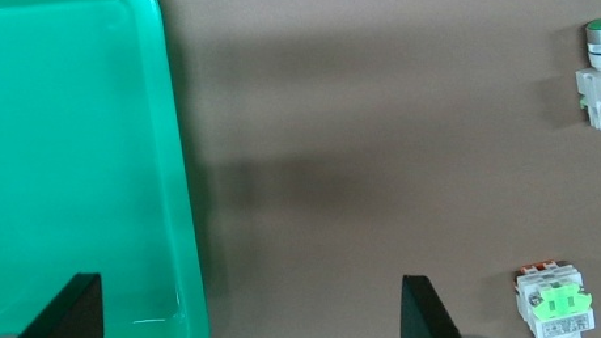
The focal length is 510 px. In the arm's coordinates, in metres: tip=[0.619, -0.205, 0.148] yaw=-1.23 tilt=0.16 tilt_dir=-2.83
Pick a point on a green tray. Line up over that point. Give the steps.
Green tray: at (24, 168)
Spot straight below the gripper: (269, 135)
Gap right in the image: about -0.155 m
Gap up in the image: about -0.017 m
Image right, in the arm's axes = (cos(yaw), sin(yaw)) = (cos(-1.23), sin(-1.23)) = (0.334, -0.942)
Image up, in the arm's axes = (-sin(yaw), cos(yaw)) = (0.942, 0.334)
Move = gap right * image right + gap up * image up = -0.155 * (0.334, -0.942) + (-0.017) * (0.942, 0.334) = (-0.068, 0.140) m
New position = tip + move = (0.619, -0.205) + (-0.068, 0.140) = (0.551, -0.065) m
Length of the move = sqrt((-0.068)^2 + 0.140^2) = 0.156 m
Lined up before moving (within 0.02 m)? 0.156 >= 0.02, so no
